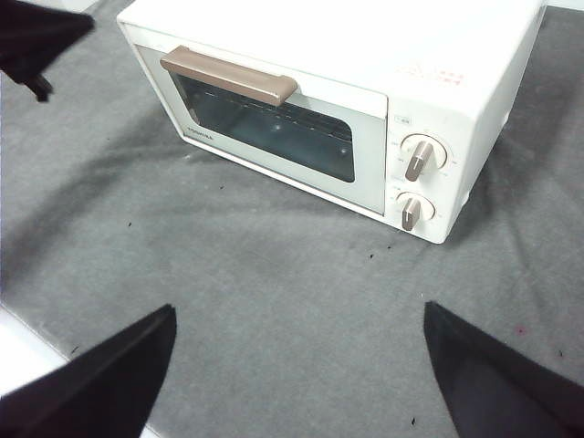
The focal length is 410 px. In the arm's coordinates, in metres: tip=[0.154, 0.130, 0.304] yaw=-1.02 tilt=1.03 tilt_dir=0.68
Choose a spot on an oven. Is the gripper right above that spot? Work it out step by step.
Oven: pixel (338, 101)
Going straight down, the gripper lands: below the picture
Error right in the picture ≈ 0.011 m
Error up in the picture ≈ 0.229 m
Picture right, in the arm's axes = (cos(yaw), sin(yaw)) = (cos(-1.02), sin(-1.02)) = (0.523, -0.852)
Picture up, in the arm's axes = (-sin(yaw), cos(yaw)) = (0.852, 0.523)
Move = error right * picture right + error up * picture up = 0.011 * (0.523, -0.852) + 0.229 * (0.852, 0.523) = (0.201, 0.110) m
New position = tip + move = (0.154, 0.130) + (0.201, 0.110) = (0.355, 0.240) m
Length of the move = sqrt(0.201^2 + 0.110^2) = 0.229 m
Lined up (within 0.02 m)? 0.229 >= 0.02, so no
